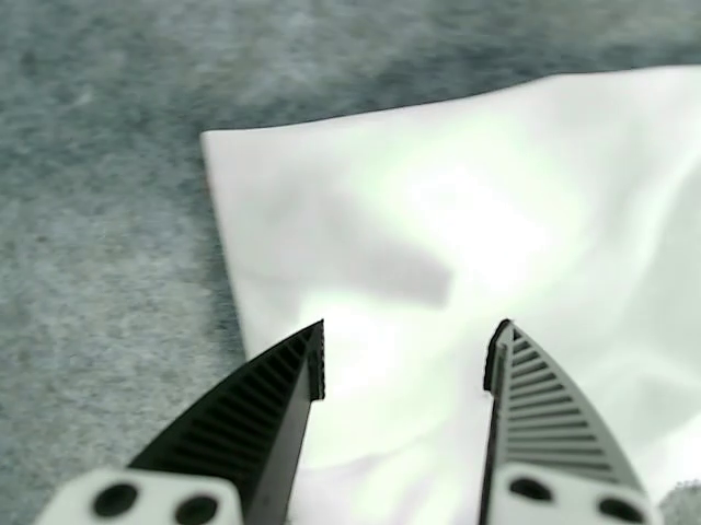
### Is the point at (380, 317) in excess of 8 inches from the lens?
no

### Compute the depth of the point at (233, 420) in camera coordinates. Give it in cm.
9 centimeters

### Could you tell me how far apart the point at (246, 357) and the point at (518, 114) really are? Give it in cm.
12 centimeters

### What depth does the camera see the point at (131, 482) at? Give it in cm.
7 centimeters

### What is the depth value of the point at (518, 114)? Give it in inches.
6 inches

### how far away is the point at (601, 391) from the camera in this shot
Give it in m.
0.16 meters

